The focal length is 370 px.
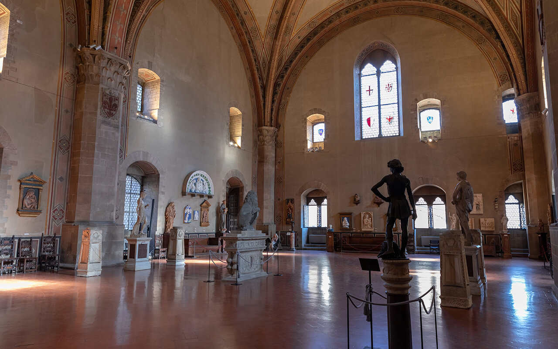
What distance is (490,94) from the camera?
17891 millimetres

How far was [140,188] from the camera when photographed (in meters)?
15.8

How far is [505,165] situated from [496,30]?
20.5 ft

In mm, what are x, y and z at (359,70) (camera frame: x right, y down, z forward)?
(4643, -6002, 21312)

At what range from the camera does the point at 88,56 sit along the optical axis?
12148 millimetres

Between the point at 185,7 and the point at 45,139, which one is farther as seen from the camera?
the point at 185,7

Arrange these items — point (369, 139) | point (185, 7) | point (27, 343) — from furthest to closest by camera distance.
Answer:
point (369, 139)
point (185, 7)
point (27, 343)

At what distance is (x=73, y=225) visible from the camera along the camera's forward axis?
37.9 ft

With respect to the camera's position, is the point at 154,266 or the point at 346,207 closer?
the point at 154,266

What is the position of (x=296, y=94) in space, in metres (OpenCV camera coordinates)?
(1.04, -4.82, 22.25)

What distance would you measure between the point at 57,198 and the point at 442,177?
1661 cm

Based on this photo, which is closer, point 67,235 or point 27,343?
point 27,343

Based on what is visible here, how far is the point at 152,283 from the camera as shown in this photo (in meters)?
8.66

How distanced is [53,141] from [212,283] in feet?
23.9

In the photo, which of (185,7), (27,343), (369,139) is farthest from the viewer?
(369,139)

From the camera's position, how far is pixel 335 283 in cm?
885

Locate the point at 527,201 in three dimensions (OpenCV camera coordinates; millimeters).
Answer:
(10968, 1182, 16281)

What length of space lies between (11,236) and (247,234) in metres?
6.83

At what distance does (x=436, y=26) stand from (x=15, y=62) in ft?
60.9

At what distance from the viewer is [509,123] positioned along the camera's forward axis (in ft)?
58.4

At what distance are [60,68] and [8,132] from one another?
108 inches

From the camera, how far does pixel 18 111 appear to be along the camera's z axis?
10906 mm

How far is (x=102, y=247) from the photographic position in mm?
11547
